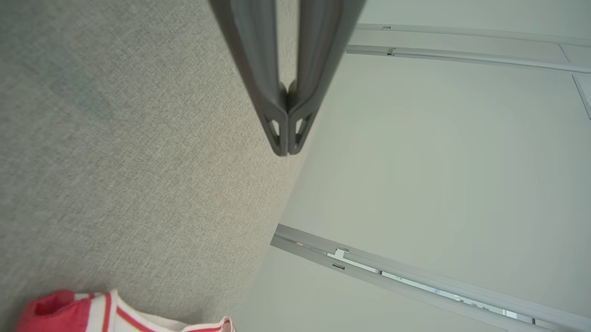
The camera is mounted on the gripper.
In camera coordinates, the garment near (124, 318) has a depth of 13.9 cm.
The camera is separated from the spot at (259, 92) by 7.0 cm.
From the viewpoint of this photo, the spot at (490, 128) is 70.5 cm away.
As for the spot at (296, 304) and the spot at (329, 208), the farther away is the spot at (329, 208).
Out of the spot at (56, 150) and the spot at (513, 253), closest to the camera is the spot at (56, 150).
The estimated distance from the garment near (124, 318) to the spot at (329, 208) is 61.2 cm.
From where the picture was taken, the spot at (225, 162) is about 22.3 cm away.
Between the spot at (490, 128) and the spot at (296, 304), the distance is 79.6 cm.
